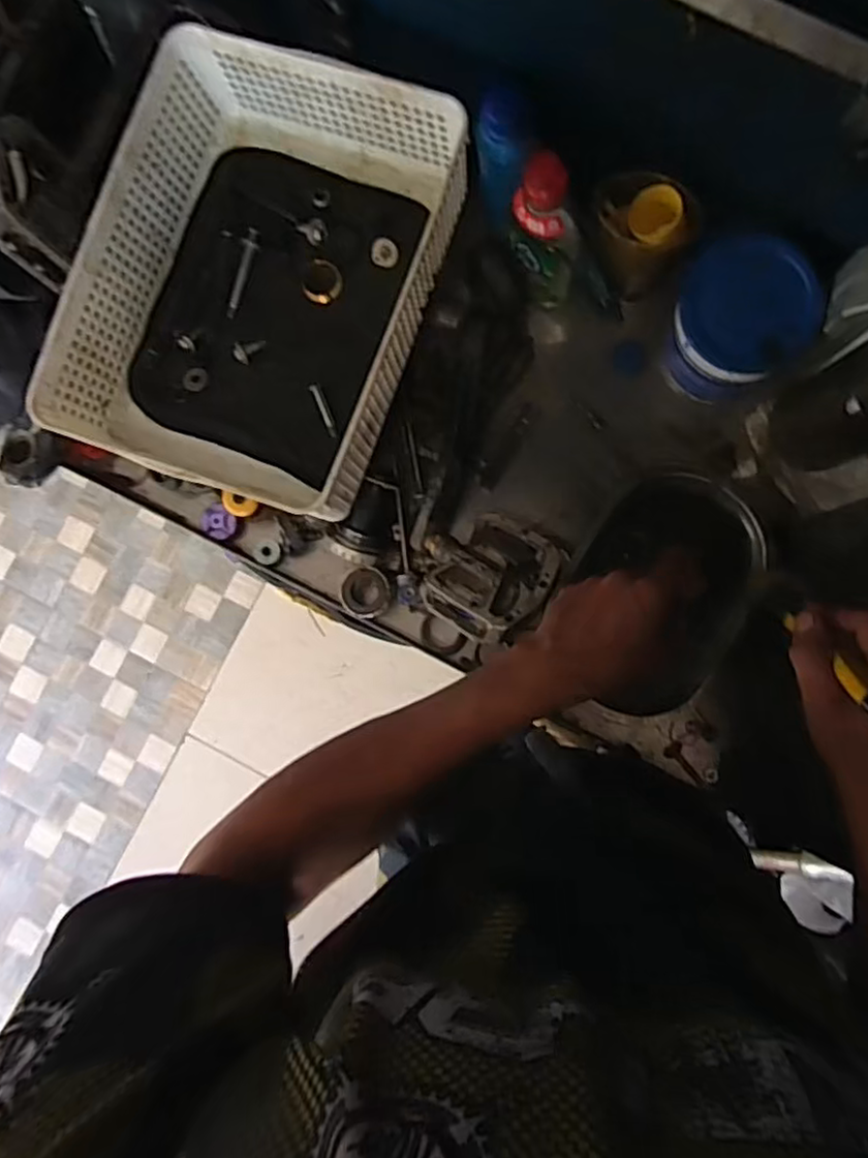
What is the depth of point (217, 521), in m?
0.605
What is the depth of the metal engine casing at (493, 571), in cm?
56.6
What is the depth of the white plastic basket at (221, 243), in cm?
54.5
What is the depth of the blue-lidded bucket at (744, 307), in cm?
55.7
